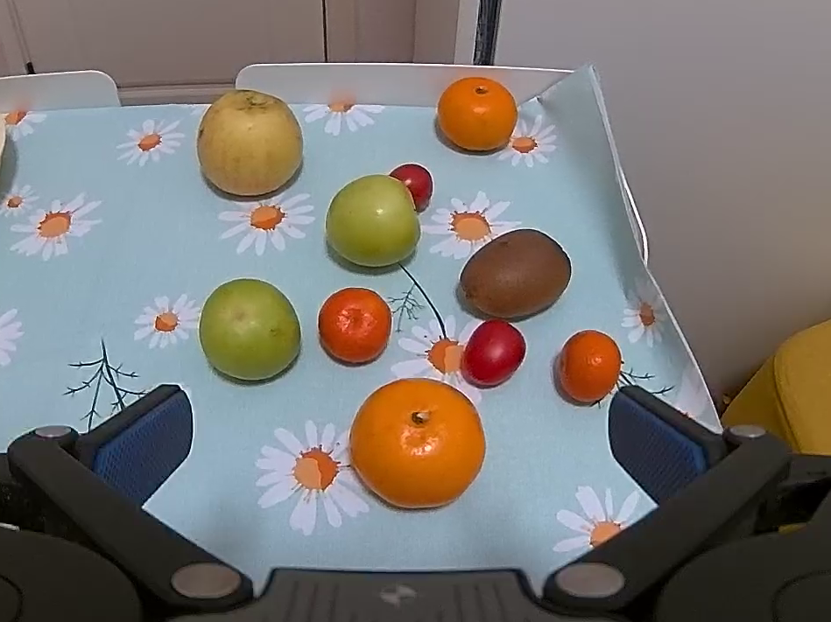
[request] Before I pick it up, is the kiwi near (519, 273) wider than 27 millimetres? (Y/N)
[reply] Y
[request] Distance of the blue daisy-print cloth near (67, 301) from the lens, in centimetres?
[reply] 37.6
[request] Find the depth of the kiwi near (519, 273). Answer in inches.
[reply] 14.2
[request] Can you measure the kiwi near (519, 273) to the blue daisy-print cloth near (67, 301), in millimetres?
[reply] 277
